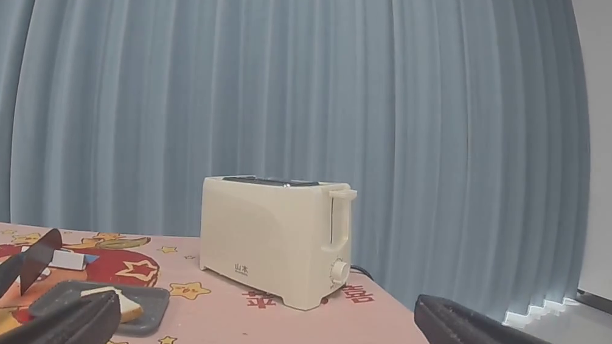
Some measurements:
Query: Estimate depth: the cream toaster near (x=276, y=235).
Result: 40.6 centimeters
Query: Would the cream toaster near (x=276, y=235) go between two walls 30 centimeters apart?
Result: yep
